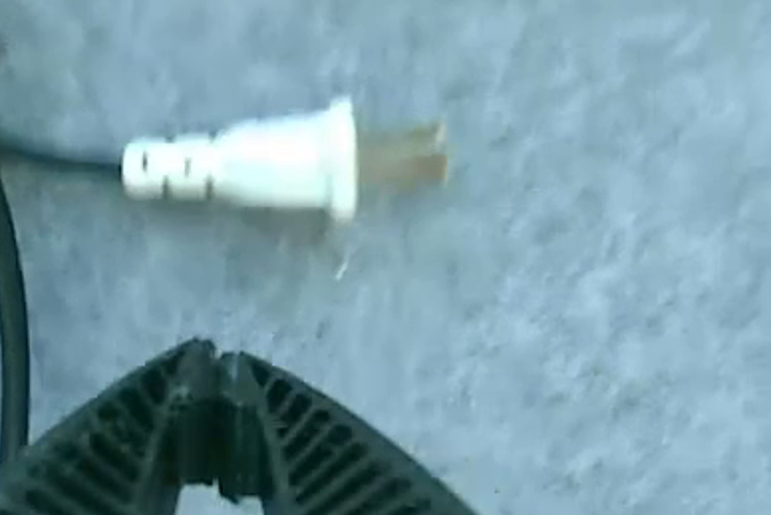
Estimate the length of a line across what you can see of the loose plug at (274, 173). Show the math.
True span: about 5.5 cm
Edges: (143, 200), (443, 139)
Span in pixels = sqrt((443 - 143)^2 + (200 - 139)^2) = 306 px
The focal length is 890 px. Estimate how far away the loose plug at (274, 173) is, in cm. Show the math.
Distance from the camera = focal length * true span / span in pixels = 890 * 5.5 / 306 = 16.0 cm
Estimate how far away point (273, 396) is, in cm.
11.7
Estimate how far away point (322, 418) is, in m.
0.111
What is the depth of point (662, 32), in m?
0.170
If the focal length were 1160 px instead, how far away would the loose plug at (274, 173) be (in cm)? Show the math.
Distance from the camera = focal length * true span / span in pixels = 1160 * 5.5 / 306 = 20.8 cm
